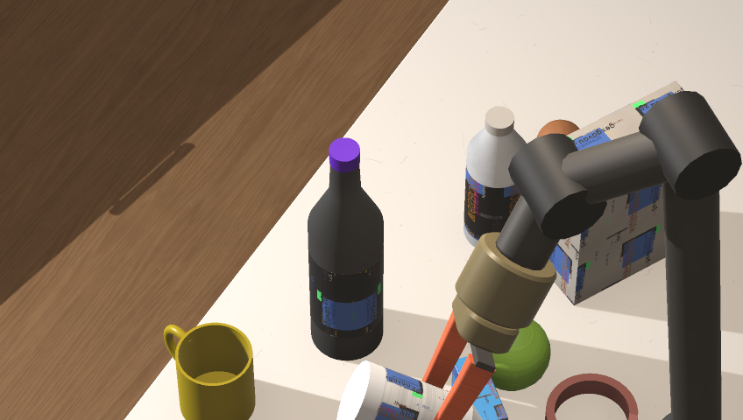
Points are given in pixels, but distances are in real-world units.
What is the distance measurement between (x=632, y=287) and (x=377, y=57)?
141.6cm

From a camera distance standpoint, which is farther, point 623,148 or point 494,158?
point 494,158

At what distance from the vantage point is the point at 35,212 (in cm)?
415.2

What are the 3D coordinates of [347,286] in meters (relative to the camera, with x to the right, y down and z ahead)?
(-0.024, 0.077, 2.825)

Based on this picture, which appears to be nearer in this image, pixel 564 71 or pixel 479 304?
pixel 479 304

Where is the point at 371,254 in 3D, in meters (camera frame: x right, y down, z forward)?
(0.000, 0.044, 2.799)

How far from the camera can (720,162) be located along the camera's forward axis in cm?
226.0

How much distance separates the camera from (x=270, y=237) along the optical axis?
9.934ft

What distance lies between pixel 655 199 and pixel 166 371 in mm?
538

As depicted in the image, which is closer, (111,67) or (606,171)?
(606,171)

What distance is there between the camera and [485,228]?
9.789ft

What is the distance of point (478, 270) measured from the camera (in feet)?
7.751

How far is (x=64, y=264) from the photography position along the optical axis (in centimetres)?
409.2

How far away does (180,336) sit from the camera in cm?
285.6

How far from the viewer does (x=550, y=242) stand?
2.355 m

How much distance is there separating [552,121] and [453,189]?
0.131 meters

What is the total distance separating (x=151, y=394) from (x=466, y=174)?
0.401 m
